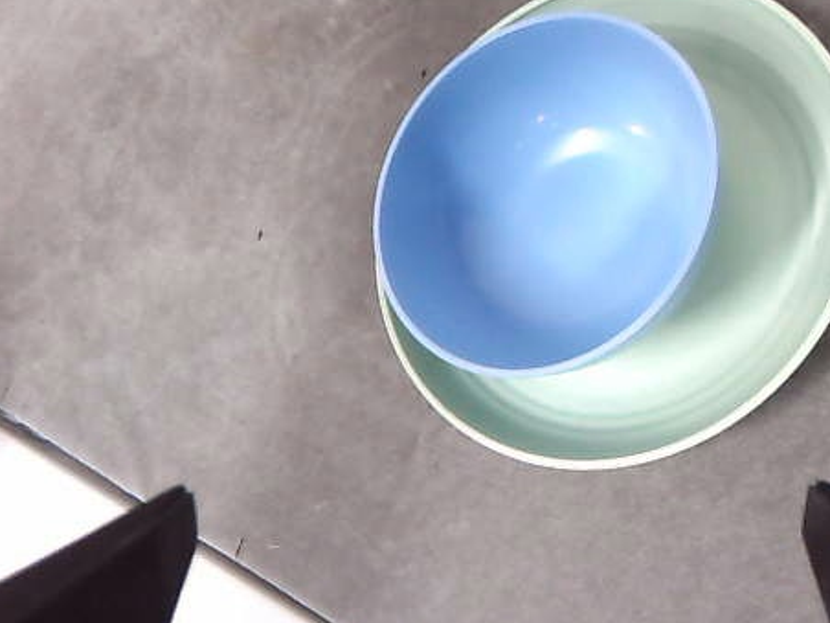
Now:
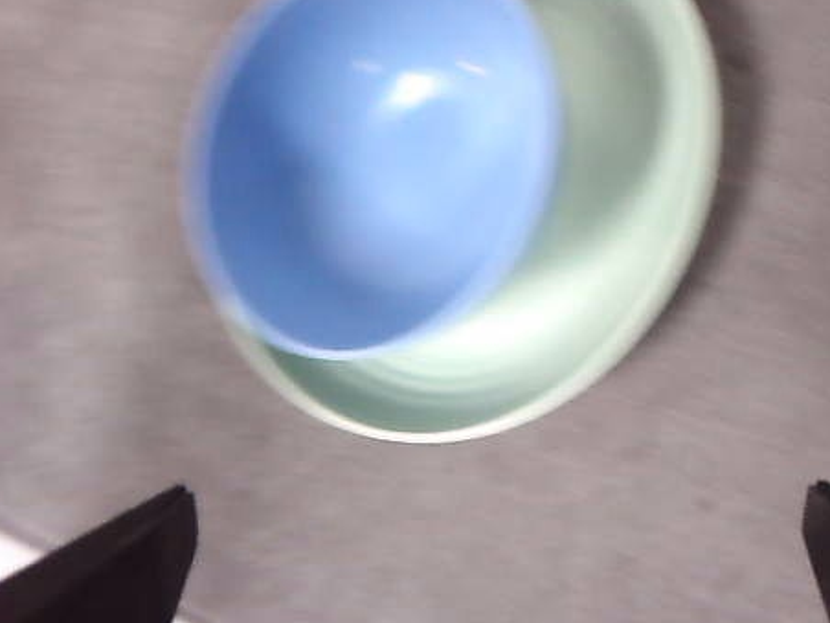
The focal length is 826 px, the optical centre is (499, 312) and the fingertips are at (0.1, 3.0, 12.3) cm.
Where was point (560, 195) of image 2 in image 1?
[714, 251]
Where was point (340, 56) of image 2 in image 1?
[515, 112]
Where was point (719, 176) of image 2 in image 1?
out of view
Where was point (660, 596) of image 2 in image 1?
out of view
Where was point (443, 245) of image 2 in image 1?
[595, 289]
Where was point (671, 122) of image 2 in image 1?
[821, 190]
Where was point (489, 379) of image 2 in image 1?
[628, 417]
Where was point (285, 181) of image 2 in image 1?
[453, 218]
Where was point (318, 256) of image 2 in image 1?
[477, 288]
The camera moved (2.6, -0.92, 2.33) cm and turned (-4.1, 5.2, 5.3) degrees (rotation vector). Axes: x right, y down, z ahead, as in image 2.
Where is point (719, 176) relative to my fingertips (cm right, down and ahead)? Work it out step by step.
Match in image 1: out of view, so can't triangulate
Depth ≈ 27.8 cm
Right of the camera = (x - centre x) × depth / focal length = (719 - 499) × 27.8 / 826 = 7.4 cm
Down from the camera = (y - centre y) × depth / focal length = (176 - 312) × 27.8 / 826 = -4.6 cm
From the fingertips = (right, down, depth) - fingertips = (7.4, -4.6, 27.8) - (0.1, 3.0, 12.3) = (7.3, -7.6, 15.5) cm
Between the fingers? no
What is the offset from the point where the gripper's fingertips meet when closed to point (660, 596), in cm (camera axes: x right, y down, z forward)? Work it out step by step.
Match in image 1: out of view, so can't triangulate
Depth ≈ 27.2 cm
Right of the camera = (x - centre x) × depth / focal length = (660 - 499) × 27.2 / 826 = 5.3 cm
Down from the camera = (y - centre y) × depth / focal length = (596 - 312) × 27.2 / 826 = 9.4 cm
From the fingertips = (right, down, depth) - fingertips = (5.3, 9.4, 27.2) - (0.1, 3.0, 12.3) = (5.2, 6.4, 14.9) cm
Between the fingers? no
